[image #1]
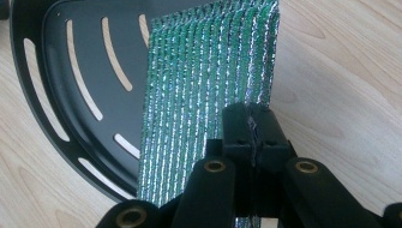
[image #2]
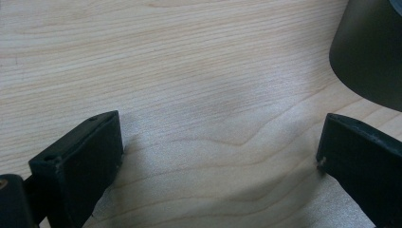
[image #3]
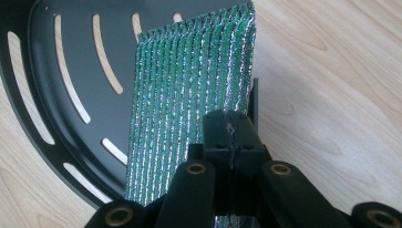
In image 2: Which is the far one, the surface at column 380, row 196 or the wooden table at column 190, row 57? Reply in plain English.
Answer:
It's the wooden table at column 190, row 57.
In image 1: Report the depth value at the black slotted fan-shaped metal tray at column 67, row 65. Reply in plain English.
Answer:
I'd estimate 27.6 centimetres.
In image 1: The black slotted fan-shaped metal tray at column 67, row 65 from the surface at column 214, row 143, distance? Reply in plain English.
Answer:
23.7 centimetres
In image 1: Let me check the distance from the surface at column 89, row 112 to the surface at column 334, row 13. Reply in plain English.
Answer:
Roughly 25.1 centimetres in a straight line.
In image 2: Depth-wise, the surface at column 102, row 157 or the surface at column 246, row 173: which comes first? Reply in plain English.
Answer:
The surface at column 102, row 157, I think.
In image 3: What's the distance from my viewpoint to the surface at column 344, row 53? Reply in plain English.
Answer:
About 21.2 centimetres from the camera.
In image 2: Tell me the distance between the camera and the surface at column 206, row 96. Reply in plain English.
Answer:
It's about 14.3 centimetres away.
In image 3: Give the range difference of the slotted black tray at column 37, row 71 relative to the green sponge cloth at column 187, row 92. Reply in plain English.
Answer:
by 9.7 centimetres
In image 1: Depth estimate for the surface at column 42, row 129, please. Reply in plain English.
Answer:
The surface at column 42, row 129 sits about 22.5 centimetres away.
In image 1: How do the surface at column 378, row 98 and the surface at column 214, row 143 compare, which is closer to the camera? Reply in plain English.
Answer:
The surface at column 214, row 143, I think.
